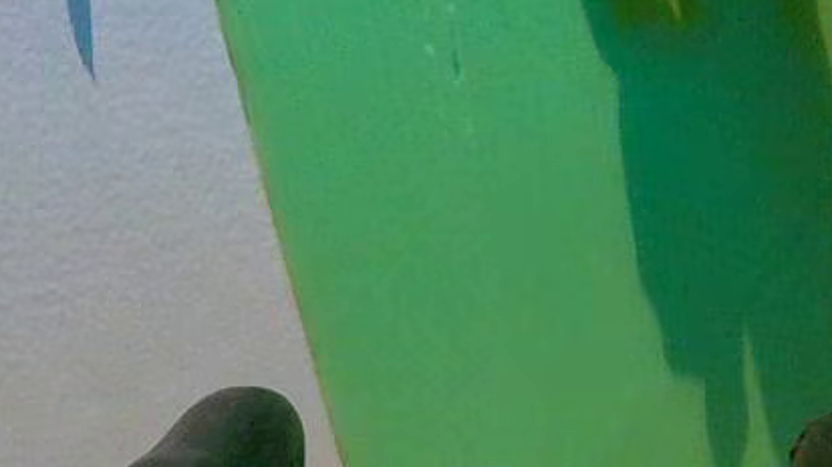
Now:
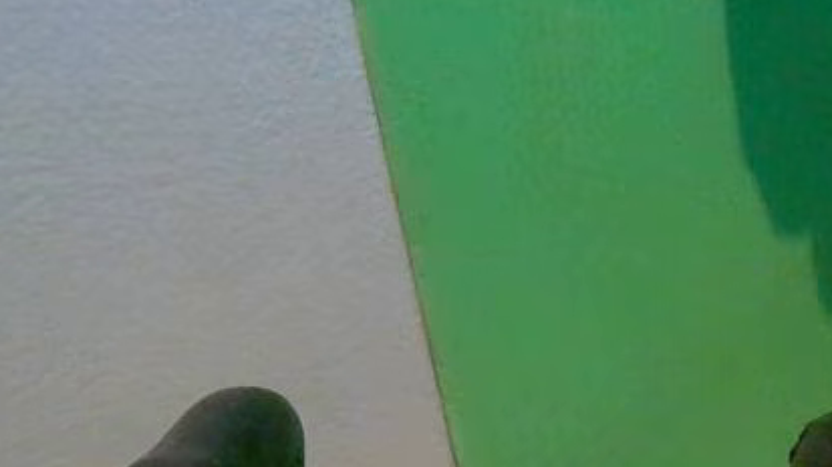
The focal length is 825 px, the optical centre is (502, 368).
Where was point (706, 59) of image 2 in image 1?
[607, 162]
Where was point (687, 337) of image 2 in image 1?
[601, 430]
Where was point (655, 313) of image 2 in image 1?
[568, 408]
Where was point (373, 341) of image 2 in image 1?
hidden
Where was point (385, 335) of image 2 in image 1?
hidden
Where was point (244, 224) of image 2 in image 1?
[137, 340]
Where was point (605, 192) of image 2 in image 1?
[511, 293]
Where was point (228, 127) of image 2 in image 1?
[117, 245]
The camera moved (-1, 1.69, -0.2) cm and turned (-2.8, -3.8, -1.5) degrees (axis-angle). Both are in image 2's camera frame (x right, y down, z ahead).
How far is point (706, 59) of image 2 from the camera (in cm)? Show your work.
In image 1: (607, 162)
Lens distortion: small
With the camera's turn undone = (607, 162) rotated by (2.8, 3.8, 1.5) degrees = (671, 120)
Disparity in y = 120 − 59 = 61 px
Pixels from centre = 120 − 368 = -248 px
Depth = (focal length × move down − pixels from centre × move ahead) / disparity = (825 × 1.69 − (-248) × (-0.2)) / 61 = (1394.25 − 49.6) / 61 = 1344.65 / 61 = 22.0 cm
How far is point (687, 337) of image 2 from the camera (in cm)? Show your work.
In image 1: (601, 430)
Lens distortion: small
With the camera's turn undone = (601, 430) rotated by (2.8, 3.8, 1.5) degrees = (656, 393)
Disparity in y = 393 − 337 = 56 px
Pixels from centre = 393 − 368 = 25 px
Depth = (focal length × move down − pixels from centre × move ahead) / disparity = (825 × 1.69 − 25 × (-0.2)) / 56 = (1394.25 − (-5)) / 56 = 1399.25 / 56 = 25.0 cm
